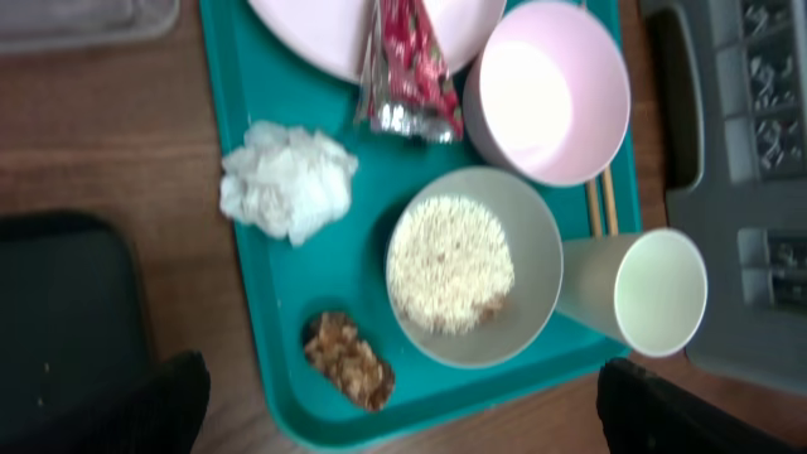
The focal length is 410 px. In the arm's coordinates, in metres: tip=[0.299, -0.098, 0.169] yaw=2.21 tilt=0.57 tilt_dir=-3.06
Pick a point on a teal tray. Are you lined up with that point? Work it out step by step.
Teal tray: pixel (315, 278)
Where the gripper would land: (312, 284)
Error right in the picture ≈ 0.002 m
Error up in the picture ≈ 0.004 m
Picture right, in the arm's axes = (cos(yaw), sin(yaw)) = (cos(2.21), sin(2.21)) = (-0.597, 0.803)
Picture up, in the arm's axes = (-sin(yaw), cos(yaw)) = (-0.803, -0.597)
Move = error right × picture right + error up × picture up = 0.002 × (-0.597, 0.803) + 0.004 × (-0.803, -0.597) = (-0.004, -0.001) m
New position = tip + move = (0.299, -0.098) + (-0.004, -0.001) = (0.295, -0.099) m
Length of the move = √((-0.004)² + (-0.001)²) = 0.004 m
Lined up (within 0.02 m)? 0.004 < 0.02, so yes
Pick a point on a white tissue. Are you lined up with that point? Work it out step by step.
White tissue: pixel (290, 170)
Where the gripper would land: (312, 284)
Error right in the picture ≈ -0.017 m
Error up in the picture ≈ 0.068 m
Picture right, in the arm's axes = (cos(yaw), sin(yaw)) = (cos(2.21), sin(2.21)) = (-0.597, 0.803)
Picture up, in the arm's axes = (-sin(yaw), cos(yaw)) = (-0.803, -0.597)
Move = error right × picture right + error up × picture up = -0.017 × (-0.597, 0.803) + 0.068 × (-0.803, -0.597) = (-0.044, -0.054) m
New position = tip + move = (0.299, -0.098) + (-0.044, -0.054) = (0.255, -0.152) m
Length of the move = √((-0.044)² + (-0.054)²) = 0.070 m
Lined up (within 0.02 m)? 0.070 ≥ 0.02, so no
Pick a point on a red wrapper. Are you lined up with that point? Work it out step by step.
Red wrapper: pixel (410, 101)
Where the gripper would land: (312, 284)
Error right in the picture ≈ 0.048 m
Error up in the picture ≈ 0.109 m
Picture right, in the arm's axes = (cos(yaw), sin(yaw)) = (cos(2.21), sin(2.21)) = (-0.597, 0.803)
Picture up, in the arm's axes = (-sin(yaw), cos(yaw)) = (-0.803, -0.597)
Move = error right × picture right + error up × picture up = 0.048 × (-0.597, 0.803) + 0.109 × (-0.803, -0.597) = (-0.116, -0.027) m
New position = tip + move = (0.299, -0.098) + (-0.116, -0.027) = (0.183, -0.125) m
Length of the move = √((-0.116)² + (-0.027)²) = 0.119 m
Lined up (within 0.02 m)? 0.119 ≥ 0.02, so no
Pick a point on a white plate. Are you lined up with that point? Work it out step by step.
White plate: pixel (318, 25)
Where the gripper would land: (312, 284)
Error right in the picture ≈ 0.000 m
Error up in the picture ≈ 0.164 m
Picture right, in the arm's axes = (cos(yaw), sin(yaw)) = (cos(2.21), sin(2.21)) = (-0.597, 0.803)
Picture up, in the arm's axes = (-sin(yaw), cos(yaw)) = (-0.803, -0.597)
Move = error right × picture right + error up × picture up = 0.000 × (-0.597, 0.803) + 0.164 × (-0.803, -0.597) = (-0.132, -0.098) m
New position = tip + move = (0.299, -0.098) + (-0.132, -0.098) = (0.167, -0.196) m
Length of the move = √((-0.132)² + (-0.098)²) = 0.164 m
Lined up (within 0.02 m)? 0.164 ≥ 0.02, so no
